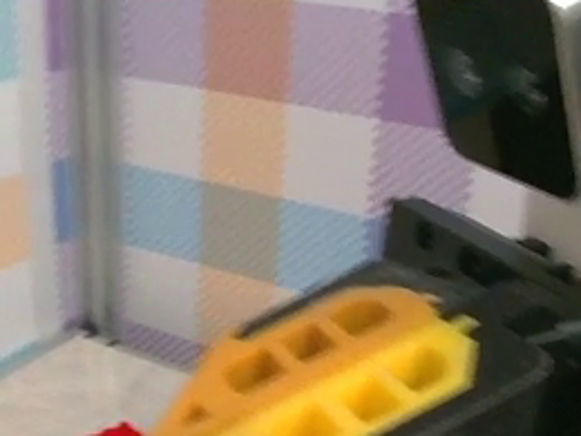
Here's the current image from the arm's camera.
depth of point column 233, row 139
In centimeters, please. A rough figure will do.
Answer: 83 centimetres
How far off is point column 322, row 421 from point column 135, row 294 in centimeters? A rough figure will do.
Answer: 81 centimetres
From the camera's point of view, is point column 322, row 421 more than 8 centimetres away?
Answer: yep
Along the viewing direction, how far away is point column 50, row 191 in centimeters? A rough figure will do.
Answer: 87 centimetres
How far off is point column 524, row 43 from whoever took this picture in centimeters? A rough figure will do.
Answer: 15 centimetres
